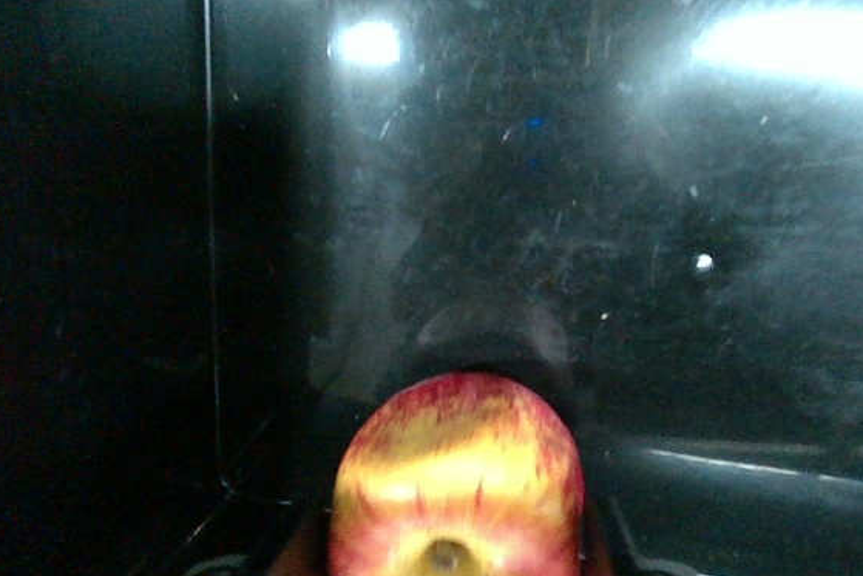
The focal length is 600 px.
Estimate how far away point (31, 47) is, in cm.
12.1
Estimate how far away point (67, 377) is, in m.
0.14
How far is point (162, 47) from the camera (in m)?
0.16
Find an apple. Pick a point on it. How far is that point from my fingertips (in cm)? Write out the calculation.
Where the fingertips would meet: pixel (453, 540), depth ~ 16.4 cm
Apple: pixel (457, 501), depth ~ 13.1 cm
Forward = object depth - fingertip depth = 13.1 - 16.4 = -3.3 cm
Right of the fingertips ~ 0.3 cm
Down from the fingertips ~ -2.1 cm
Distance = sqrt(forward**2 + right**2 + down**2) = sqrt((-3.3)**2 + 0.3**2 + (-2.1)**2) = 3.9 cm
